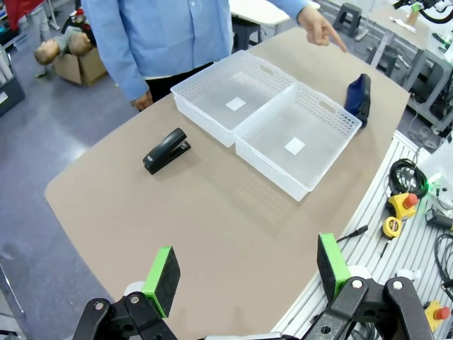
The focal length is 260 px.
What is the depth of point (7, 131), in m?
1.783
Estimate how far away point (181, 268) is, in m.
0.474
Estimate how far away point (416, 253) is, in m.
0.640
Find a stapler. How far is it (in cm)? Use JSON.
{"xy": [168, 149], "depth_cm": 56.2}
